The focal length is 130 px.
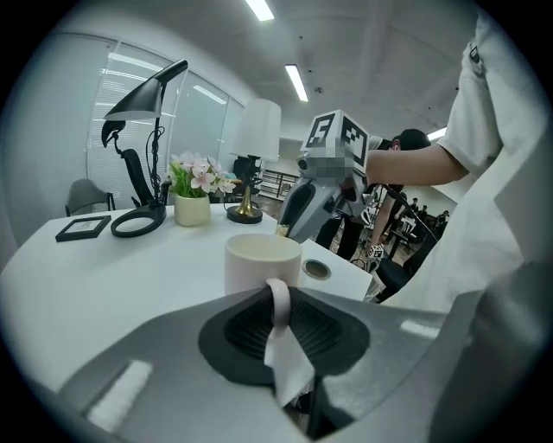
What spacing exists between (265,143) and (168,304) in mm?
401

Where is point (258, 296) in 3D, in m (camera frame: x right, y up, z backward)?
(-0.014, -0.052, -0.085)

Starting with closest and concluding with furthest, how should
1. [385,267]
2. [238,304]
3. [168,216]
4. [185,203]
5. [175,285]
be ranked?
[238,304] < [175,285] < [185,203] < [168,216] < [385,267]

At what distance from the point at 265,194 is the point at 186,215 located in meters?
3.894

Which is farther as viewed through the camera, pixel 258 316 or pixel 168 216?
pixel 168 216

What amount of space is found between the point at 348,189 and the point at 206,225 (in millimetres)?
357

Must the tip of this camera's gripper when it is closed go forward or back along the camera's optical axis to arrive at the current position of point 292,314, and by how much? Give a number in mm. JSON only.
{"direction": "back", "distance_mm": 19}

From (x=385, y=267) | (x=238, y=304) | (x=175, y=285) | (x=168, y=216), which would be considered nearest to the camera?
(x=238, y=304)

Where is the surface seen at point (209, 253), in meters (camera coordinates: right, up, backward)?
(-0.139, -0.062, -0.241)

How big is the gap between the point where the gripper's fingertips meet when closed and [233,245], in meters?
0.062

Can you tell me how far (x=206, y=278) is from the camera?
18.3cm

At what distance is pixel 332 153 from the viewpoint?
144 millimetres

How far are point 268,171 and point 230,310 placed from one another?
14.079ft

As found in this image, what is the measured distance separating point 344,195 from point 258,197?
3853 millimetres

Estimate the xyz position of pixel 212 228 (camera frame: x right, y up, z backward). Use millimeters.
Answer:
(-182, -17, -334)

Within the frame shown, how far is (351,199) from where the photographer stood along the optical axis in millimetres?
179

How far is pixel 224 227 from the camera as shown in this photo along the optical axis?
355 millimetres

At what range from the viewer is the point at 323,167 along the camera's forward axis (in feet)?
0.546

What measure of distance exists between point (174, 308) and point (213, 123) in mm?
2733

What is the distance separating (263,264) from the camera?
0.111 metres

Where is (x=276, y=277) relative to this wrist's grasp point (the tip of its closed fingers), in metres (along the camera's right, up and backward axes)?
(-0.010, 0.004, -0.002)

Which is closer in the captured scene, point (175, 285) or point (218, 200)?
point (175, 285)

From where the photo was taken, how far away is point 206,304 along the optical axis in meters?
0.064

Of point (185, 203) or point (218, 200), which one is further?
point (218, 200)

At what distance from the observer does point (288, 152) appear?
12.418 ft

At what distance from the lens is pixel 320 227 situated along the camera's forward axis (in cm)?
17.4

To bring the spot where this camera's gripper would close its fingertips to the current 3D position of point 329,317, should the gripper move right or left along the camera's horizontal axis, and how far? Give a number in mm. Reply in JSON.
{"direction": "right", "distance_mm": 20}
